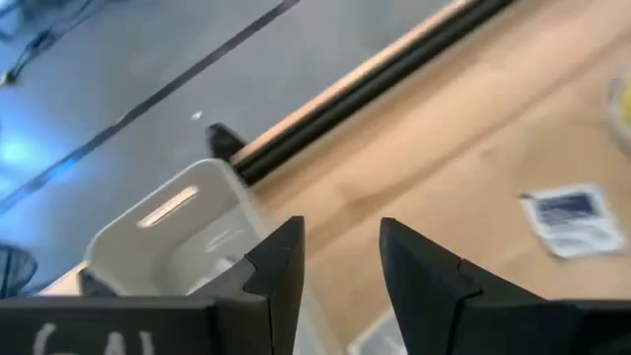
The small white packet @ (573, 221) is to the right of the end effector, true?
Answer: Yep
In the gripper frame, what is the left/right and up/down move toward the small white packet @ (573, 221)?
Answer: 17.7 cm to the right and 5.3 cm down
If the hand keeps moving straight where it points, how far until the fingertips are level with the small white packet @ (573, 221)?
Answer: 11.2 cm
